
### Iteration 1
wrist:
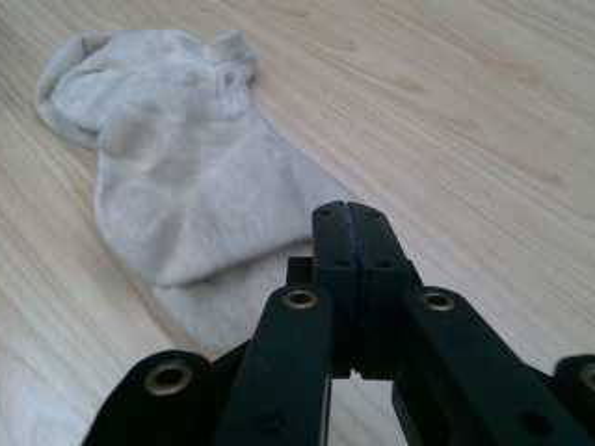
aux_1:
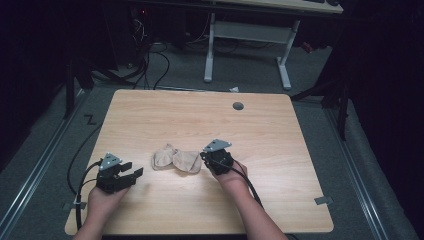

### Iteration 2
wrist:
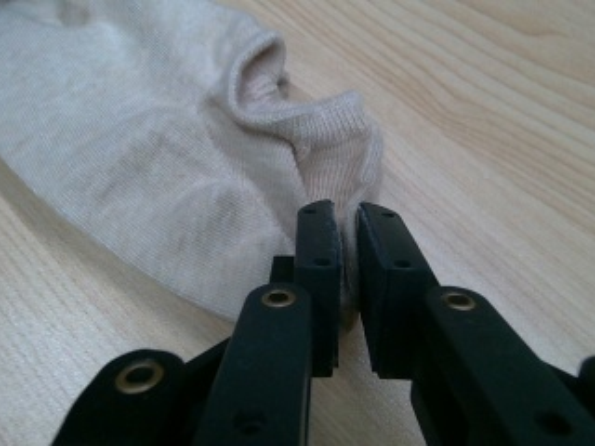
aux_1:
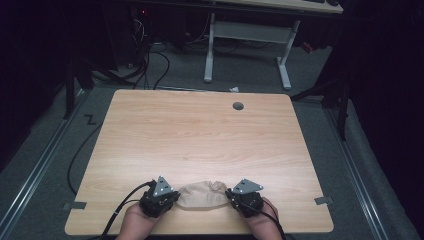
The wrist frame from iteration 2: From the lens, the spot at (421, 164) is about 13.6 cm away.
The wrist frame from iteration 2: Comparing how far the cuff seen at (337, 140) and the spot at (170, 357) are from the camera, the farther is the cuff seen at (337, 140).
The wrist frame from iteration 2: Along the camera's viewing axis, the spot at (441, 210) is 12.8 cm out.
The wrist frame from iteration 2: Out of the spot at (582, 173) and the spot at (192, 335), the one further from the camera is the spot at (582, 173).
